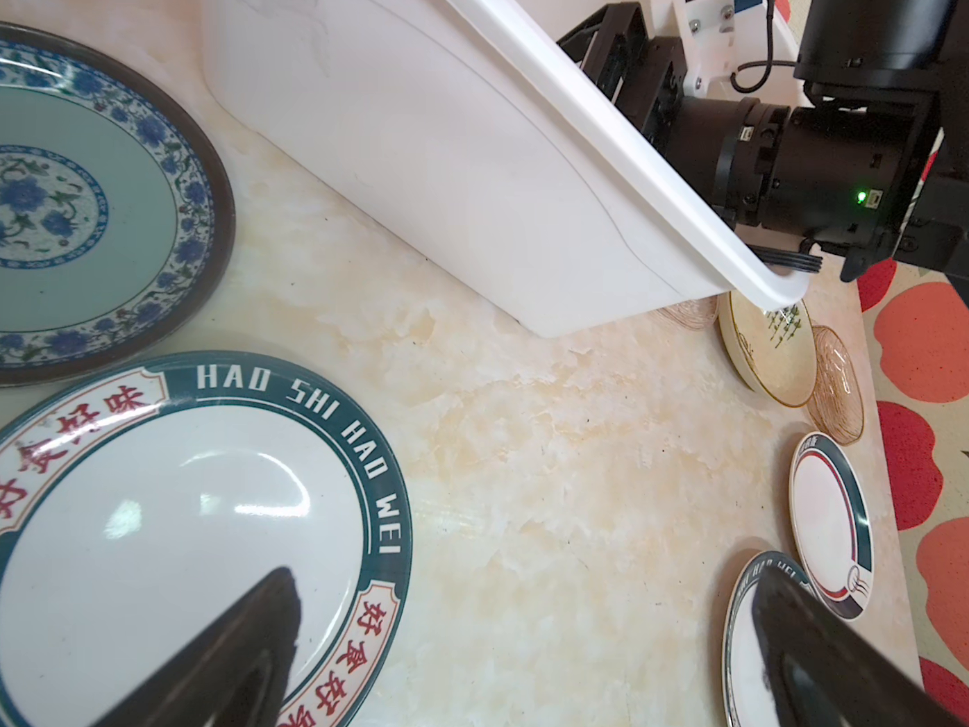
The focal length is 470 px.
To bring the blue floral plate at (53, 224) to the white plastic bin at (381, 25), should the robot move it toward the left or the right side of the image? right
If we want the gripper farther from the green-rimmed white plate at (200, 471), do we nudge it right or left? right
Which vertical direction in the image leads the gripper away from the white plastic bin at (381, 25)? down
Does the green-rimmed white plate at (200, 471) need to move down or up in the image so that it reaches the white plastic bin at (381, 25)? up
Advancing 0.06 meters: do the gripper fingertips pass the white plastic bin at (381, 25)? no
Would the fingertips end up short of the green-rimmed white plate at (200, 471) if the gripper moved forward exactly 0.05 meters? yes
